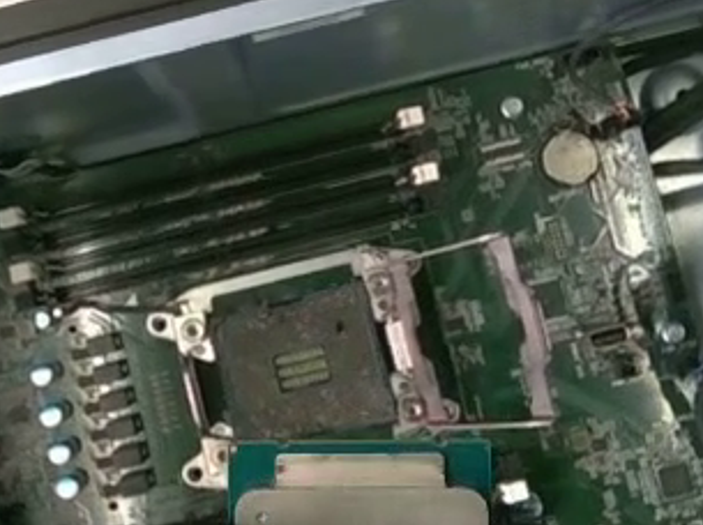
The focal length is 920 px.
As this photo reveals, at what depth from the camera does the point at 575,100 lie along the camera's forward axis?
1.122 feet

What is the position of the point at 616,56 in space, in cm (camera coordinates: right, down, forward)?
(9.9, -7.7, 34.3)

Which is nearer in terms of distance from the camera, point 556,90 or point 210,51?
point 210,51

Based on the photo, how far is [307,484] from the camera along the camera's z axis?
0.157 metres

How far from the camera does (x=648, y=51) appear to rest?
0.356 metres

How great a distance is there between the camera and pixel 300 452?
0.520 feet

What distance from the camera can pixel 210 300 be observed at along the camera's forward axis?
0.335m

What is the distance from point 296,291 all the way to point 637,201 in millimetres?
130

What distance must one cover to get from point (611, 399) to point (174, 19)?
0.736 ft

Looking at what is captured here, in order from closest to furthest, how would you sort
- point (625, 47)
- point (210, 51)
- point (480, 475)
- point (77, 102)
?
point (480, 475), point (210, 51), point (77, 102), point (625, 47)

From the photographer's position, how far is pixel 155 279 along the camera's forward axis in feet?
1.100

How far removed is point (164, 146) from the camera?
0.335 metres

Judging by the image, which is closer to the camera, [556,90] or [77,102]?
[77,102]

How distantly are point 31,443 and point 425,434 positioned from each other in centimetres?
14.3

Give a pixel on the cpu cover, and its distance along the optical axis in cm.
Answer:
[485,323], 33.9 cm

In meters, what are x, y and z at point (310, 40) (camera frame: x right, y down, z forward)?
(-0.012, -0.062, 0.250)

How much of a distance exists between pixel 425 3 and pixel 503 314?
0.138m

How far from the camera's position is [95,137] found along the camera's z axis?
0.314 meters
